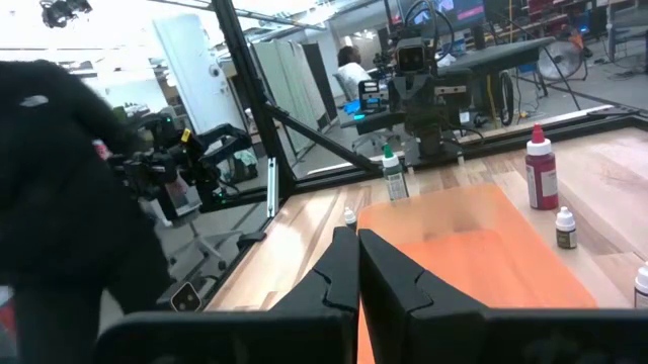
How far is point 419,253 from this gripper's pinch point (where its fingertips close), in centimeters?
37.3

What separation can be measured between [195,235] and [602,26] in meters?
4.944

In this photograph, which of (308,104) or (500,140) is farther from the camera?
(308,104)

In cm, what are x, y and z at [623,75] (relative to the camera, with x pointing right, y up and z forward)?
(314.1, 115.3, 342.7)

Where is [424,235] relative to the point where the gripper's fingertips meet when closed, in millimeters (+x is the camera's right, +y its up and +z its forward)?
(138, -57, 381)

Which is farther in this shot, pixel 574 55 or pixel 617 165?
pixel 574 55

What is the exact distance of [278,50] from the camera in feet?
14.341

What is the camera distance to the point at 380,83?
627 mm

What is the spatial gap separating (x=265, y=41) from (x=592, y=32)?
392.9 centimetres

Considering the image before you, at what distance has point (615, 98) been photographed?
111.12 inches

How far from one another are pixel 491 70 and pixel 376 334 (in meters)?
1.322

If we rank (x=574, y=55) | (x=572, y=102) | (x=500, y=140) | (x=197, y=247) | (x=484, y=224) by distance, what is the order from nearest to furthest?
(x=484, y=224) < (x=500, y=140) < (x=197, y=247) < (x=572, y=102) < (x=574, y=55)

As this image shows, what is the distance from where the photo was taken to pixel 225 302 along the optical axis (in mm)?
486

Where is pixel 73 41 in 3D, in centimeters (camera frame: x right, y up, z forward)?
(-307.9, 174.7, 397.2)

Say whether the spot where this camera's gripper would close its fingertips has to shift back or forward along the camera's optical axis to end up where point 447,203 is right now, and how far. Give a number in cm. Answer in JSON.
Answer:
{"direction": "forward", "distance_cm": 34.7}

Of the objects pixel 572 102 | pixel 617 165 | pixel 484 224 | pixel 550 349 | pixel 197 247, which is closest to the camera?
pixel 550 349

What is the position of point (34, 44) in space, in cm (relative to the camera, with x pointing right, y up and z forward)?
(-346.6, 166.9, 388.4)

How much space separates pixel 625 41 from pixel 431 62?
469.7 cm

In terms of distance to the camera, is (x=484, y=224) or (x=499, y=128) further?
(x=499, y=128)

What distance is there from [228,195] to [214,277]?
1.380 feet

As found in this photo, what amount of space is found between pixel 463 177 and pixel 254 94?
491 millimetres

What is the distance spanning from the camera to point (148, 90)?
429.3 cm

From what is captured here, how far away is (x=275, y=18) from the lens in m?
4.281

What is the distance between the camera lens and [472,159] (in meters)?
0.707

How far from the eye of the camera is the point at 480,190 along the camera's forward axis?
44.0 cm

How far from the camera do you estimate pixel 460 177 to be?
64.5cm

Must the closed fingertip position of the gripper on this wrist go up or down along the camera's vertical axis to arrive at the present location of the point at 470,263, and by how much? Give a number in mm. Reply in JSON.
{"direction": "down", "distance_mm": 79}
